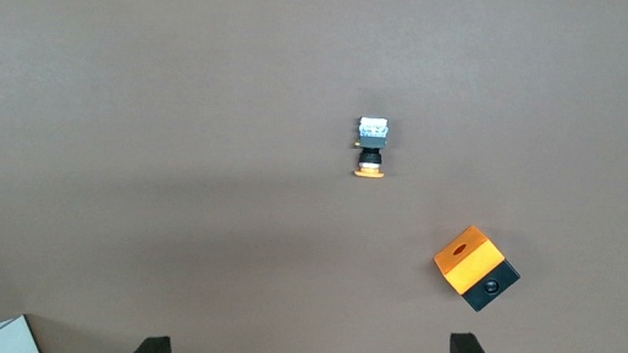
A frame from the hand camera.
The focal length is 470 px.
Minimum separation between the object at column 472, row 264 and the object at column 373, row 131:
0.13 m
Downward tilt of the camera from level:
80 degrees
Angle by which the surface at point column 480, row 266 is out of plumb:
86 degrees
